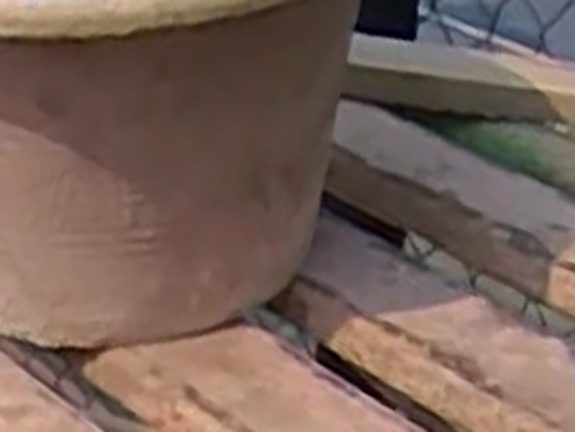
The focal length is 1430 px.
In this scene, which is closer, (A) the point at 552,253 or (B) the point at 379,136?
(A) the point at 552,253

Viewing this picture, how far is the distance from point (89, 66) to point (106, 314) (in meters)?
0.14

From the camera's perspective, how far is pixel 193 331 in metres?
0.69

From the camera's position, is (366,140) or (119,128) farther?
(366,140)

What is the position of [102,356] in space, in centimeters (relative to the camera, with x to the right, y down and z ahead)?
(-8.7, 6.6, 68.5)

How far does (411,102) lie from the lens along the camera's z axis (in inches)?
36.72

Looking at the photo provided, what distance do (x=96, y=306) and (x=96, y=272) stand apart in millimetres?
21

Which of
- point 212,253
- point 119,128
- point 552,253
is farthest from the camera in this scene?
point 552,253

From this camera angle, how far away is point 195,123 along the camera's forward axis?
0.61m

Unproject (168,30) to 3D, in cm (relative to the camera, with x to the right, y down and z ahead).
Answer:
(-4.7, -7.3, 56.6)

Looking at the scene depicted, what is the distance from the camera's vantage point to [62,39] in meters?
0.56

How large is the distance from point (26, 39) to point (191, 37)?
6.5 centimetres

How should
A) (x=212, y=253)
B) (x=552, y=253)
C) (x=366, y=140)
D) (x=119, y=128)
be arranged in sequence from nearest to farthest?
(x=119, y=128) < (x=212, y=253) < (x=552, y=253) < (x=366, y=140)

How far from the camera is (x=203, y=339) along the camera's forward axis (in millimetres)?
684

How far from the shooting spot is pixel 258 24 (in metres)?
0.59

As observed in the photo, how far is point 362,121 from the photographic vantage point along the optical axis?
88.1 cm

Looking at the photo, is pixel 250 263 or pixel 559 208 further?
pixel 559 208

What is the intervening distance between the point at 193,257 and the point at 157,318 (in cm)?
3.8

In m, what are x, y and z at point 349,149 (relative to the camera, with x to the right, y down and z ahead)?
(0.037, -0.040, 0.858)

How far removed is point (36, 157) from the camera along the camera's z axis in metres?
0.61

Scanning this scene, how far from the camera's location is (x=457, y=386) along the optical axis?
66.1cm

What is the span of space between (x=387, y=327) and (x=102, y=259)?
0.14 meters

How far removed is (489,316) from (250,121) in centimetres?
16.1
